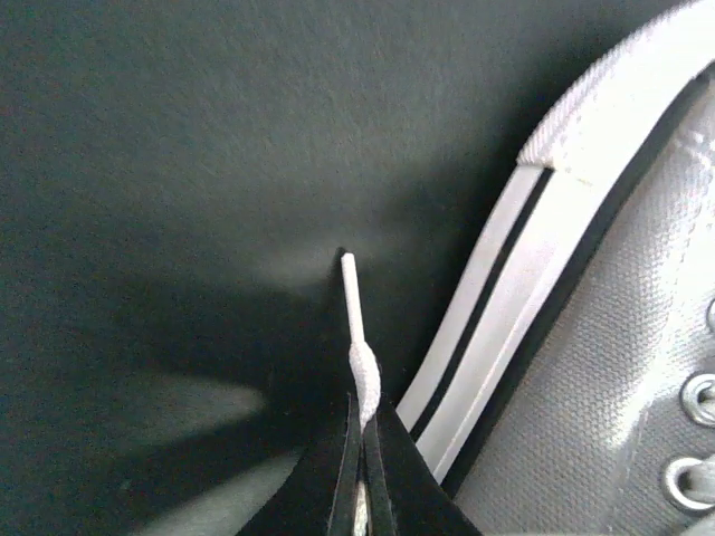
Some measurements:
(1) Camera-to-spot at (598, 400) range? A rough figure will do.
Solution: 9 cm
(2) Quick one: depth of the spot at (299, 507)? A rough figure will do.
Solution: 5 cm
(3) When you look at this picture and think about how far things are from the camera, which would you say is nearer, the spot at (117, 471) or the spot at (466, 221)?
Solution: the spot at (117, 471)
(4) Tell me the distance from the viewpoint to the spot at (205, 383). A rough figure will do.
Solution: 9 cm
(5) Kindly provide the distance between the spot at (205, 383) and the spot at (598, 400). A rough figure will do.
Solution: 8 cm
